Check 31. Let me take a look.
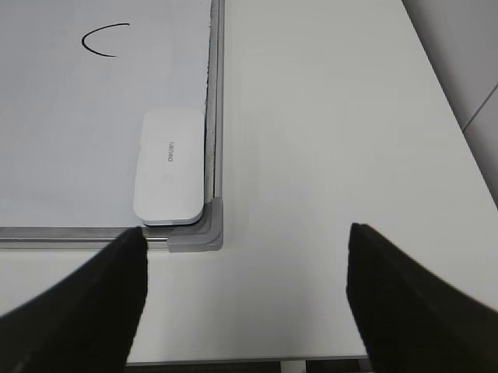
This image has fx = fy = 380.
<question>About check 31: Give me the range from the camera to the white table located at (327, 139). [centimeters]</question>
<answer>42.2 cm</answer>
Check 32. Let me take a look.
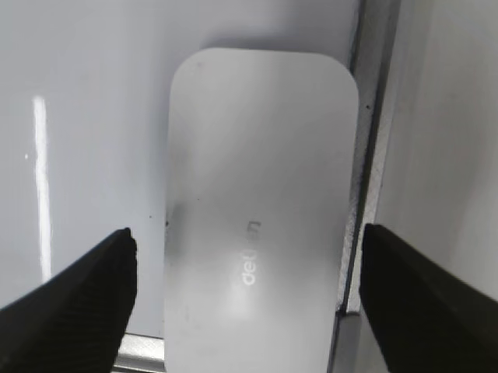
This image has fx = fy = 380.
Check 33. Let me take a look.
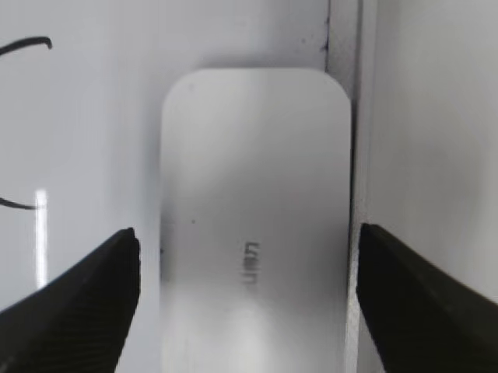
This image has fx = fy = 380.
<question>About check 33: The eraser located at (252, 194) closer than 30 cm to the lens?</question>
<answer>Yep</answer>
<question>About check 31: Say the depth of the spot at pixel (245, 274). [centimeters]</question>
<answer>32.9 cm</answer>
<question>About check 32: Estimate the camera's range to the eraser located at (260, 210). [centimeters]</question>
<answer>13.7 cm</answer>
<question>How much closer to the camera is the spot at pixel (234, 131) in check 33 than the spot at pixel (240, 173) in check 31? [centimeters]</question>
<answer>26.7 cm</answer>
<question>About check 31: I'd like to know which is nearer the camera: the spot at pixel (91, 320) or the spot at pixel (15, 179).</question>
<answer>The spot at pixel (91, 320)</answer>
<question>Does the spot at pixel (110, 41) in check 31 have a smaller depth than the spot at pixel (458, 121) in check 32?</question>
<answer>Nope</answer>
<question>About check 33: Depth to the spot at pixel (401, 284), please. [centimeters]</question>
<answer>9.1 cm</answer>
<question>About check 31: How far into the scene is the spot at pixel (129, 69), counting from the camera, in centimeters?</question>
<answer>46.1 cm</answer>
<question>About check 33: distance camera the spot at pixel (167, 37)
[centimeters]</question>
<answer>15.4 cm</answer>
